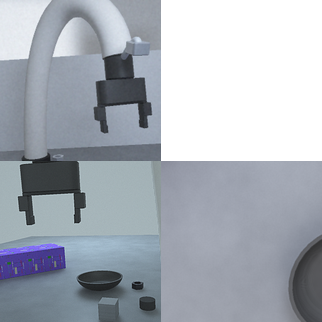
**What's the spatial distance between pixel (217, 172) and pixel (284, 236) (mm)? A rough figure will do.**
Close to 70 mm.

**From where this photo was taken, how far away is pixel (307, 321) (mm)? A rough figure will do.**
It's roughly 286 mm from the lens.

**How far is pixel (217, 172) from me, looking through this camera (mm)? A rough figure will do.**
It's roughly 281 mm from the lens.

